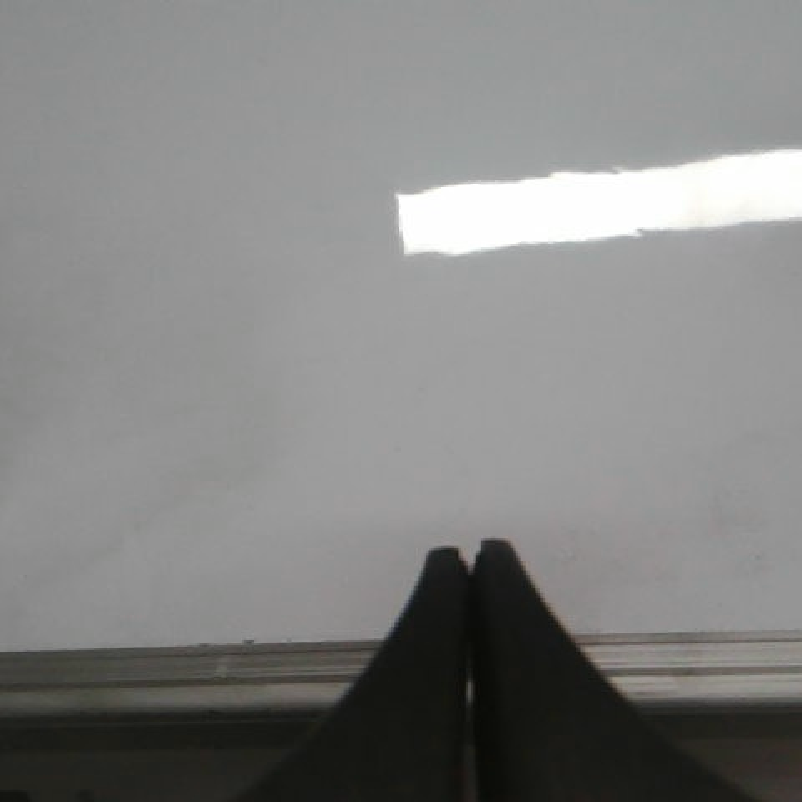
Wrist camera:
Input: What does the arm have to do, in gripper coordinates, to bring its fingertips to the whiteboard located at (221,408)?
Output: Left by 8.0 centimeters; down by 2.9 centimeters; forward by 14.7 centimeters.
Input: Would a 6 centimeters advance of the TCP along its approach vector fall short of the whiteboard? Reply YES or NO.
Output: YES.
